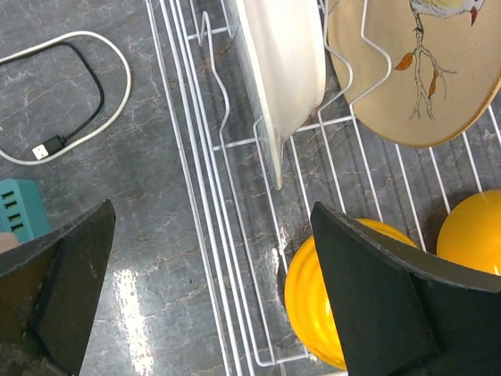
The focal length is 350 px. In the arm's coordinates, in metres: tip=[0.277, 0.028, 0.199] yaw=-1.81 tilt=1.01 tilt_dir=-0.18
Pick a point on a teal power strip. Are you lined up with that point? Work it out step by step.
Teal power strip: at (9, 205)
Going straight down, the gripper lands at: (232, 210)
Error right in the picture: about -0.204 m
Error up in the picture: about 0.005 m
Picture right, in the arm's axes = (cos(yaw), sin(yaw)) = (cos(-1.81), sin(-1.81)) = (-0.237, -0.972)
Picture up, in the arm's axes = (-sin(yaw), cos(yaw)) = (0.972, -0.237)
Move = error right * picture right + error up * picture up = -0.204 * (-0.237, -0.972) + 0.005 * (0.972, -0.237) = (0.053, 0.197) m
Target = tip + move = (0.277, 0.028) + (0.053, 0.197) = (0.330, 0.225) m
Length of the move = sqrt(0.053^2 + 0.197^2) = 0.204 m
Lined up (within 0.02 m)? 0.204 >= 0.02, so no
